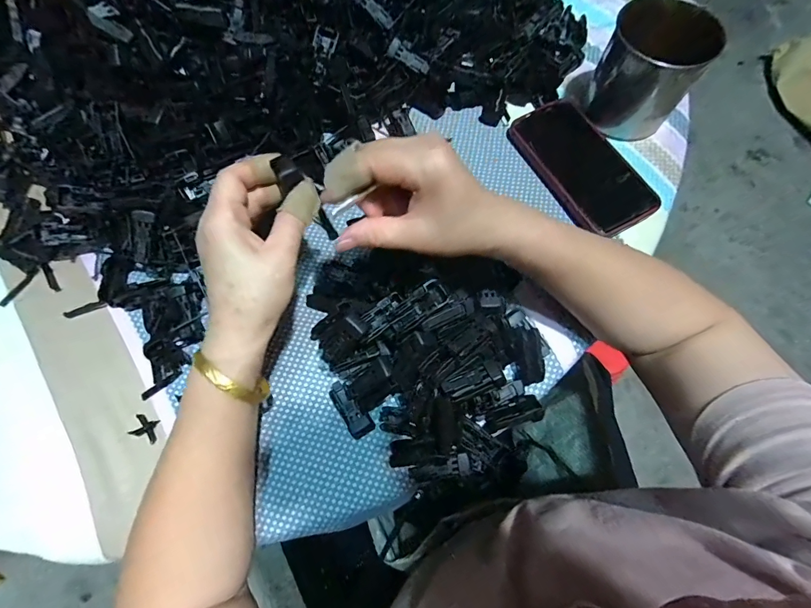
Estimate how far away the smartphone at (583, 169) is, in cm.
39.2
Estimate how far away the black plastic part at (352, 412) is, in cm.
32.3
